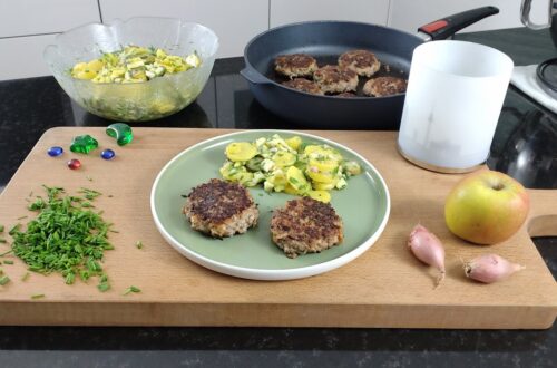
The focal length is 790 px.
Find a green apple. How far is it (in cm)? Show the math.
Location: (486, 207)
Endpoints: (445, 218), (527, 197)
Size in the image = √((527 - 445)² + (218 - 197)²) = 85 px
Actual size ≈ 8.1 cm
Distance = focal length · actual size / size in the image = 790 · 8.1 / 85 = 75.3 cm
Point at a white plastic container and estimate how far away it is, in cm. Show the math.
Location: (452, 105)
Endpoints: (431, 168), (472, 44)
Size in the image = √((472 - 431)² + (168 - 44)²) = 131 px
Actual size ≈ 14.2 cm
Distance = focal length · actual size / size in the image = 790 · 14.2 / 131 = 85.6 cm
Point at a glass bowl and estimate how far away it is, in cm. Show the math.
Location: (135, 93)
Endpoints: (50, 68), (213, 64)
Size in the image = √((213 - 50)² + (68 - 64)²) = 163 px
Actual size ≈ 19.9 cm
Distance = focal length · actual size / size in the image = 790 · 19.9 / 163 = 96.4 cm
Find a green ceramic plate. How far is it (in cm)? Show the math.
Location: (257, 240)
Endpoints: (150, 206), (384, 224)
Size in the image = √((384 - 150)² + (224 - 206)²) = 235 px
Actual size ≈ 23.2 cm
Distance = focal length · actual size / size in the image = 790 · 23.2 / 235 = 78.0 cm
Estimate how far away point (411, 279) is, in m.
0.734
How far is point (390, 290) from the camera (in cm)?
72.2
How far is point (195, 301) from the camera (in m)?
0.704
